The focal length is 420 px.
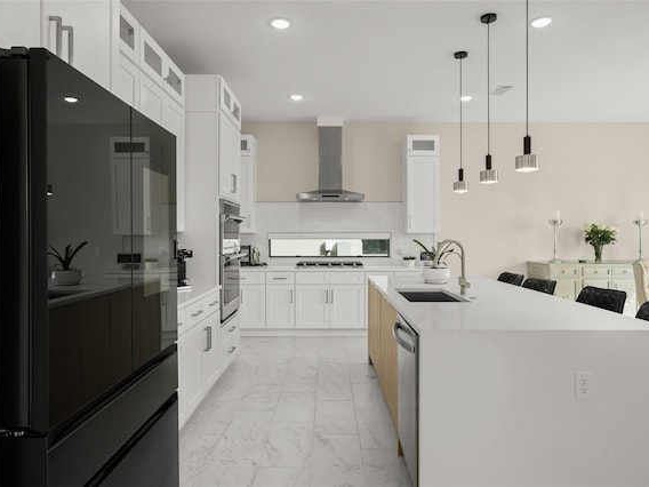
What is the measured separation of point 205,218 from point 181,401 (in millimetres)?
1516

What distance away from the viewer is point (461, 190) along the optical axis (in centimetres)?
426

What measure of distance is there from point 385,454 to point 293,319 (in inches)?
123

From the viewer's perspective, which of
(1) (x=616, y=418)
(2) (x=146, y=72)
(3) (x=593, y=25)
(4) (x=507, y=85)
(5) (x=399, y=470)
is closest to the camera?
(1) (x=616, y=418)

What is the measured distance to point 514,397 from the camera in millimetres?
1734

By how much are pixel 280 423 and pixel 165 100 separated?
2432mm

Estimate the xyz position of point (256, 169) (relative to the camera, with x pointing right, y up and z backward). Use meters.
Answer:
(-0.96, 1.05, -6.02)

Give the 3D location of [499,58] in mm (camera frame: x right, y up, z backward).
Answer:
(1623, 1707, -3880)

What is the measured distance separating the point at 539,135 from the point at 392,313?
479 cm

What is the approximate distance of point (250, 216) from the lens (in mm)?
5711

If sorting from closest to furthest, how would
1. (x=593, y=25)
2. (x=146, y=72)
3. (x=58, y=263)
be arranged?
1. (x=58, y=263)
2. (x=146, y=72)
3. (x=593, y=25)

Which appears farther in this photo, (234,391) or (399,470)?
(234,391)

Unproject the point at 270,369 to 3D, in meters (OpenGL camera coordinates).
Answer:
(-0.52, -1.22, -4.09)

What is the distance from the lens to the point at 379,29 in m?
3.33

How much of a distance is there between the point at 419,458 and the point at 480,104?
4585 mm

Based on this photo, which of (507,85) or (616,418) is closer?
(616,418)

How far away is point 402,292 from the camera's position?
309 cm

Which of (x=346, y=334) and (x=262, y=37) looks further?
(x=346, y=334)

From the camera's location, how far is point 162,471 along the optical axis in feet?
4.96

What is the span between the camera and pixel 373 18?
3179 mm

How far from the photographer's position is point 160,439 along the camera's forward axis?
150cm

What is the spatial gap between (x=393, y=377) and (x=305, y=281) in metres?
3.03

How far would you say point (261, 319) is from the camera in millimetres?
5431
